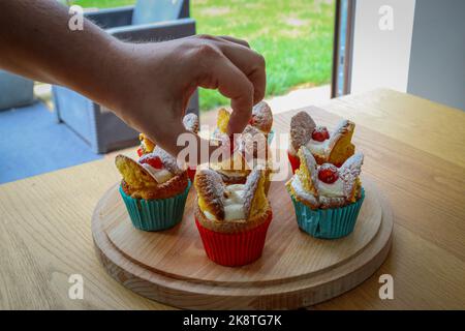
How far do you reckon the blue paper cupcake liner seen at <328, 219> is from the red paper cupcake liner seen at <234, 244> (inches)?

3.7

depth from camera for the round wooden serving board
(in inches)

26.5

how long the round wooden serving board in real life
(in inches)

9.7

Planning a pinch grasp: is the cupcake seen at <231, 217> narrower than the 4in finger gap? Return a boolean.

true

